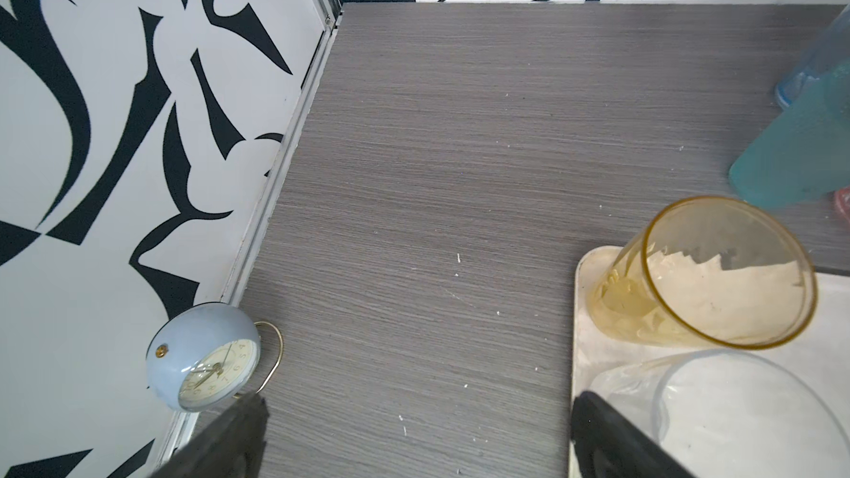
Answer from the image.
Operator: What's the camera depth reading for the blue alarm clock @ (204, 363) (millimeters)? Number only.
Robot: 268
Operator: Would lining up on the blue alarm clock @ (204, 363) mean heading right?
Robot: no
